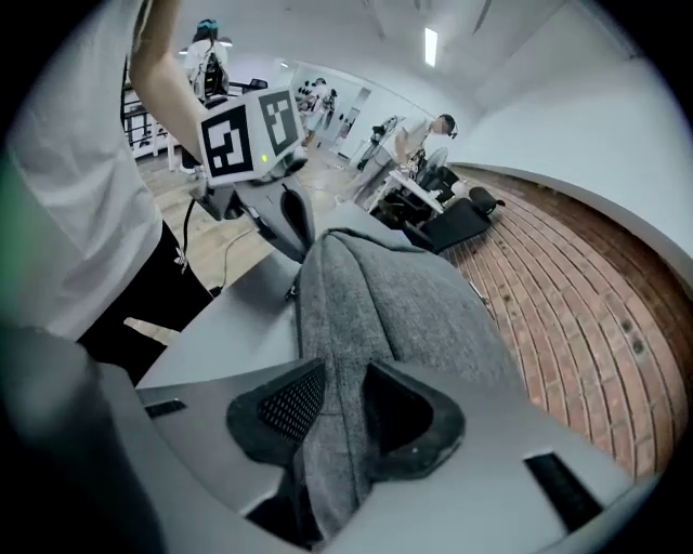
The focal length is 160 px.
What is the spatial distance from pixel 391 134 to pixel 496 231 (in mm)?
1305

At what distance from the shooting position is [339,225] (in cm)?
40.4

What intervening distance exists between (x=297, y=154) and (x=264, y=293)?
18.2 centimetres

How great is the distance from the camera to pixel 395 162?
57.49 inches

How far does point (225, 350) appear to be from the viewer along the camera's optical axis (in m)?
0.16

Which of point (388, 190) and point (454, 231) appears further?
point (388, 190)

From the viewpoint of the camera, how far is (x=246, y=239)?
1119mm

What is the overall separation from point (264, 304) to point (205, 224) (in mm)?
1353

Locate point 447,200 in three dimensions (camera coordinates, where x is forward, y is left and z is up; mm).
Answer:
(1554, -1116, 862)

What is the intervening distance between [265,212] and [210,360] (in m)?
0.17

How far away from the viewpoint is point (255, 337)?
0.592 ft

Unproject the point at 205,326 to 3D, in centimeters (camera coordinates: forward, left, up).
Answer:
(15.7, 17.2, -5.8)

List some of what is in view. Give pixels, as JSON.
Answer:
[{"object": "backpack", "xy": [402, 314]}]

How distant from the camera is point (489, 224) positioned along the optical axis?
0.83 m

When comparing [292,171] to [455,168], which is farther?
[455,168]

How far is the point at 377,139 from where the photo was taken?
54.44 inches

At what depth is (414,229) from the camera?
0.95 m

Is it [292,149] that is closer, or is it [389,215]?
[292,149]
